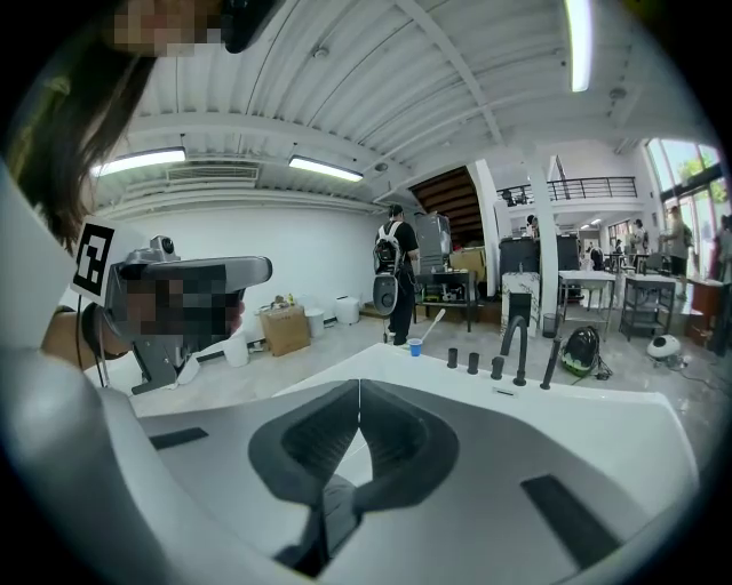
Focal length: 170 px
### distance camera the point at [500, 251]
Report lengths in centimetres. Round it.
226

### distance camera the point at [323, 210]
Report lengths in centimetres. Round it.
346

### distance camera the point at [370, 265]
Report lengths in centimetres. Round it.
438

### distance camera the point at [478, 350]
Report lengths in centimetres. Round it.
175

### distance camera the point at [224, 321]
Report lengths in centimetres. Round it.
15

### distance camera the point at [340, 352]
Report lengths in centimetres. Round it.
222

